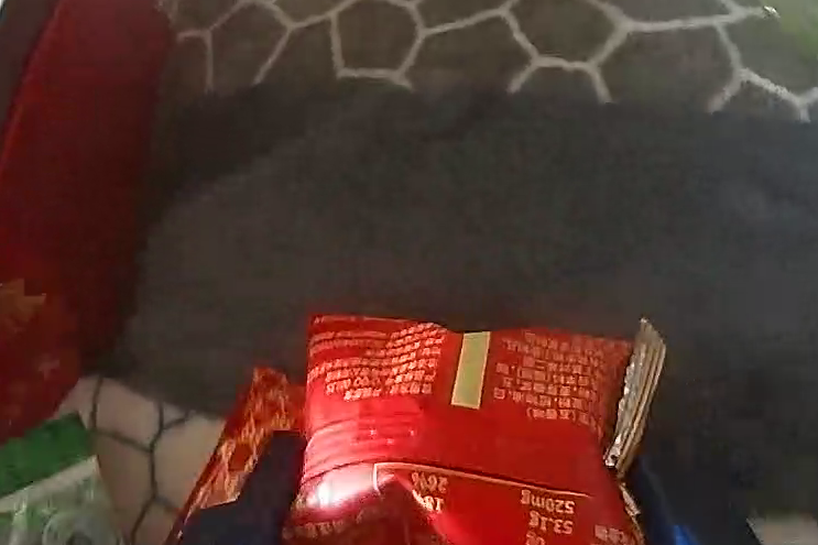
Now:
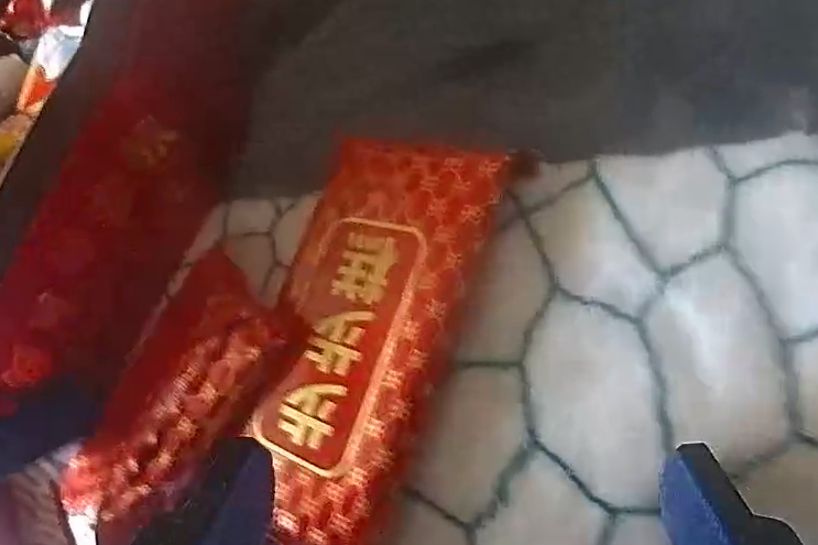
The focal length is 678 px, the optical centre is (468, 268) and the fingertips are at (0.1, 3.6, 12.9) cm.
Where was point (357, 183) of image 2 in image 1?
[267, 428]
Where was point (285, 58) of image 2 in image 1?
[199, 199]
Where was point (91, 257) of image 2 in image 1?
out of view
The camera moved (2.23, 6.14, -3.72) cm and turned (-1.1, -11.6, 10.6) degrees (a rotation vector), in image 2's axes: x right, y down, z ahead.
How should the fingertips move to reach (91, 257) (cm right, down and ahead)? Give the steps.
Same point in image 1: out of view, so can't triangulate
Depth by eye ≈ 18.6 cm
Right of the camera ≈ -11.6 cm
Down from the camera ≈ -0.3 cm
From the fingertips = (right, down, depth) - fingertips = (-11.6, -0.3, 18.6) - (0.1, 3.6, 12.9) = (-11.7, -3.9, 5.7) cm
Between the fingers? no
